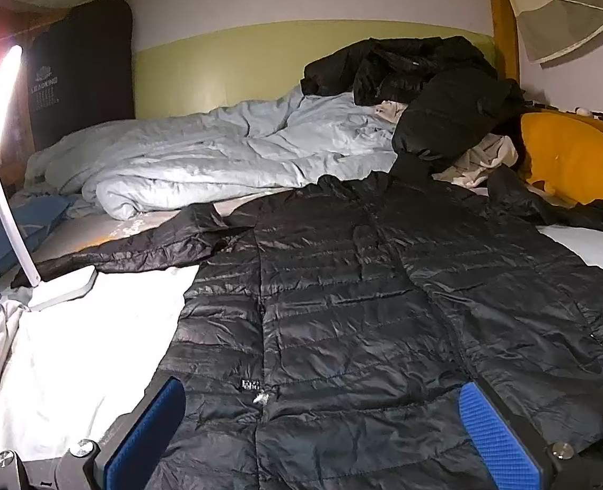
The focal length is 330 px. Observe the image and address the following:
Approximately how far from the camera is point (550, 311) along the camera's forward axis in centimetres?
26.1

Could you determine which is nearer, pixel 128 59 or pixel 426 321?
pixel 426 321

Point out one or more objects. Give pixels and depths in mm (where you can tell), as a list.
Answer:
- orange pillow [586, 164]: 564 mm
- lit white desk lamp [1, 103]
- black quilted puffer jacket [347, 344]: 271 mm
- crumpled pale duvet [226, 154]: 935 mm

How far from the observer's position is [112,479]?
0.053 meters

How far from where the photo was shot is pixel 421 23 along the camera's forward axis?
100.0cm

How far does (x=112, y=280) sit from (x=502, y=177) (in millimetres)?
752

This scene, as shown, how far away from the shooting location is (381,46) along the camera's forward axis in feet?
2.891

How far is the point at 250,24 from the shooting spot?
0.984 meters

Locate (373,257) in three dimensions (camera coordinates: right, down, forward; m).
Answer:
(0.093, 0.015, 0.417)

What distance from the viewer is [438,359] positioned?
239mm

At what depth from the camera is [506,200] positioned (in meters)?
0.522

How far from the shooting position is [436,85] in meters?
0.755

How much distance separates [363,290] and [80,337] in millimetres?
351

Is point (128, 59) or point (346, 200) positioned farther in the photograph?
point (128, 59)

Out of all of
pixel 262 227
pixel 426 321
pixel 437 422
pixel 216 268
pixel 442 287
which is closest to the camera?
pixel 437 422

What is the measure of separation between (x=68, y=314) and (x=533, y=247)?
26.88 inches

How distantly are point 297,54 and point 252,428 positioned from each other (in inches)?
45.99

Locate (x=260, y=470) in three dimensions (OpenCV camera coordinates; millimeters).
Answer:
(-29, 144, 173)
